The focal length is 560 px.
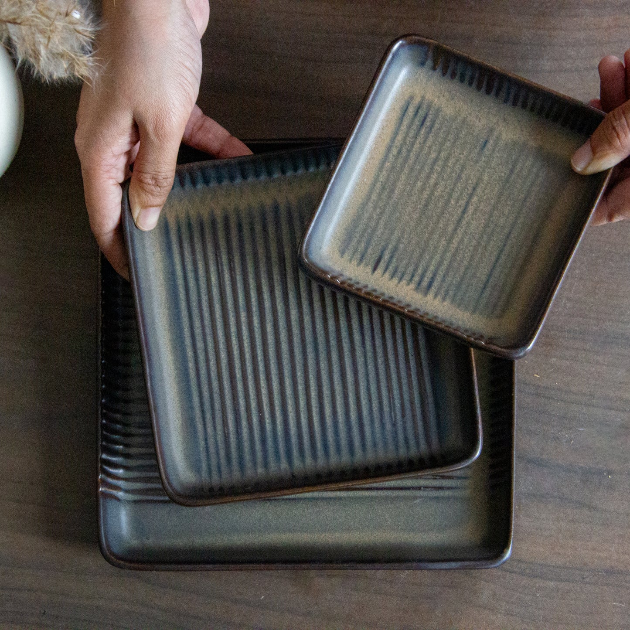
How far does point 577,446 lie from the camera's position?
57cm

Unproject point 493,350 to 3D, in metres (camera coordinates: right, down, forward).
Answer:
(0.15, 0.03, 0.46)

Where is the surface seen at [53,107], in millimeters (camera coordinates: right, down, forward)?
(-266, -211, 572)

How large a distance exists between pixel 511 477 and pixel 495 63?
1.33ft

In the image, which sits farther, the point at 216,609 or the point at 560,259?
the point at 216,609

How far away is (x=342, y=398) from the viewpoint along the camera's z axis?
0.52 meters

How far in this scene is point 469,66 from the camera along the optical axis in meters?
0.49

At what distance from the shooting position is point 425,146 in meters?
0.50

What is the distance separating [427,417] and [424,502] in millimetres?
86

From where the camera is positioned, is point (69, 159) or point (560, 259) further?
point (69, 159)

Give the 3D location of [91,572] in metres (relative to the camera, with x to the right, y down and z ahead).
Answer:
(-0.23, 0.26, 0.57)

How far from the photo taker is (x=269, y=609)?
1.88 feet

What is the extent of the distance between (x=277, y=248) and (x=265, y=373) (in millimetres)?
117

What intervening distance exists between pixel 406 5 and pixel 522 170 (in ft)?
0.70

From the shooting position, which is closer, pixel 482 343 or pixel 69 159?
pixel 482 343

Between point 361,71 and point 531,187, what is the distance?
0.21 m

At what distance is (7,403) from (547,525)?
1.85ft

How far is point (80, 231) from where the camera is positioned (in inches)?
22.6

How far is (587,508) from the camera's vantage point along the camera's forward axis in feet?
1.86

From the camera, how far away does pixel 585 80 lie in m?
0.56

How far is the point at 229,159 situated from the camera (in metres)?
0.50
